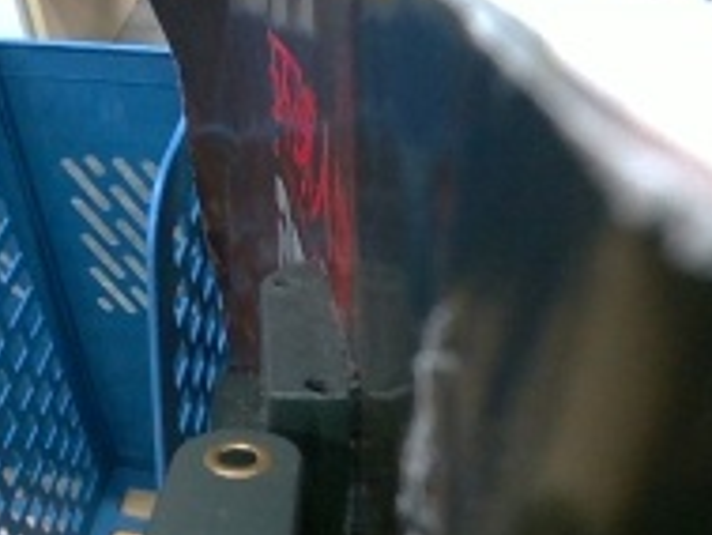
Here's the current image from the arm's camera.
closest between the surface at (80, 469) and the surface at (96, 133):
the surface at (96, 133)
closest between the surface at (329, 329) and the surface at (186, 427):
the surface at (329, 329)
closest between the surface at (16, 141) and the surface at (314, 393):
the surface at (314, 393)
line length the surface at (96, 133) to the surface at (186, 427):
10.9 cm
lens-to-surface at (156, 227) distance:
20.3 cm
